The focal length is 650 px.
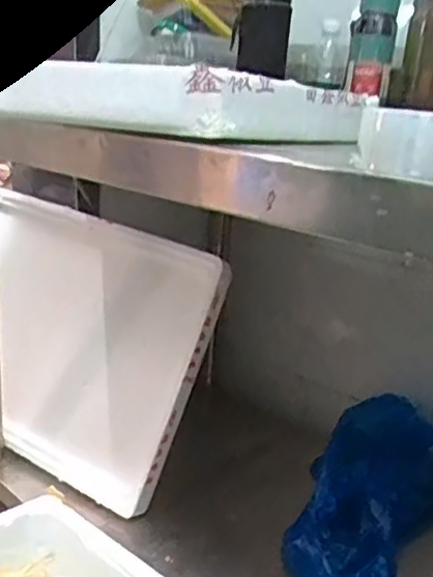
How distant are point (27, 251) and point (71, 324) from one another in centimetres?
16.3

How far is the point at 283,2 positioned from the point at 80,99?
0.496 meters

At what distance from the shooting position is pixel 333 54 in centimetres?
105.6

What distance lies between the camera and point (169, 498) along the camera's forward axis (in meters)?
1.058

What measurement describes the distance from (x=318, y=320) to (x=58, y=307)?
0.511 meters

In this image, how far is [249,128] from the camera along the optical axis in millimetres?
613

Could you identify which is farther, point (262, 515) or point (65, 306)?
point (65, 306)

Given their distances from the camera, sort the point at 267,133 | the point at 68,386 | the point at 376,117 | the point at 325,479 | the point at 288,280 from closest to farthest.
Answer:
1. the point at 376,117
2. the point at 267,133
3. the point at 325,479
4. the point at 68,386
5. the point at 288,280

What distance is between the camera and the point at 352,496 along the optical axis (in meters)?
1.014

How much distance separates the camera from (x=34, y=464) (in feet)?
3.666

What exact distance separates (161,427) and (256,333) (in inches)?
18.36

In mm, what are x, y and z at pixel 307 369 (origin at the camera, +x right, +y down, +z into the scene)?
(194, 173, 1378)

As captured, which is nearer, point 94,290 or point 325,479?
point 325,479

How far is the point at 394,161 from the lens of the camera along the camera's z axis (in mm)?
443

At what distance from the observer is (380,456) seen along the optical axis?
1.092m

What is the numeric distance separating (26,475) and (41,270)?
0.364 metres

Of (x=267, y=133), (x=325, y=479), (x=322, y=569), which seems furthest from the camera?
(x=325, y=479)

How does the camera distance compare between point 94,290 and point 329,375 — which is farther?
point 329,375

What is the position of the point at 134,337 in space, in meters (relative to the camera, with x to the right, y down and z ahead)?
(-0.137, 0.082, 1.080)

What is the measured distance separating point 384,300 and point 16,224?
0.684 meters

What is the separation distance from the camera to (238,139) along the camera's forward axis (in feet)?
1.982

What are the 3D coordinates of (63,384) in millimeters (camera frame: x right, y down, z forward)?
(-269, 170, 1138)

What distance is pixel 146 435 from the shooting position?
3.351 feet
